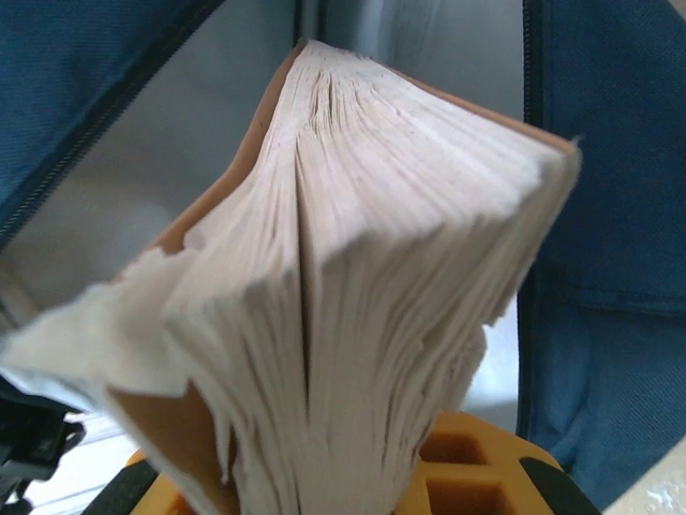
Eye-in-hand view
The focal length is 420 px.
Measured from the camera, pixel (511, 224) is 0.057 metres away.
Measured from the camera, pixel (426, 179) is 0.060 metres away.
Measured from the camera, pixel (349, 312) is 0.053 metres away.
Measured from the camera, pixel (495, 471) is 0.059 metres away.
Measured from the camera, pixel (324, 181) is 0.061 metres away.
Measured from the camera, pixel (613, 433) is 0.139 metres away.
